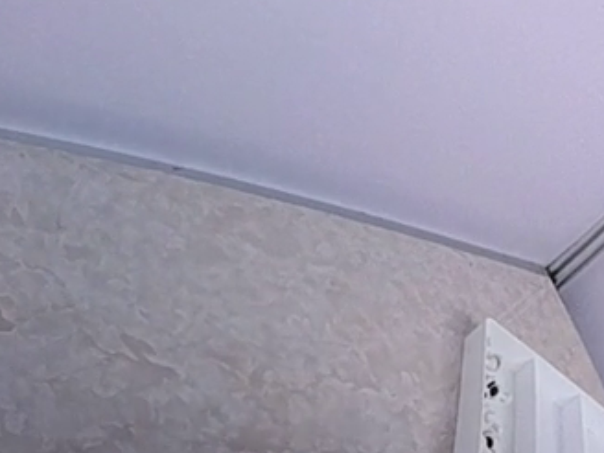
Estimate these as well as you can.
### What's the camera depth reading for the surface at [221, 17]? (in millimeters) Just the number.
538

### Range to the surface at [286, 63]? (in millimeters) Just the number.
594

### Could you estimate how far the surface at [374, 376] is from the camera? (in millimeters) Just the number.
569

### Is the surface at [24, 229] or the surface at [293, 35] the nearer one?
surface at [24, 229]

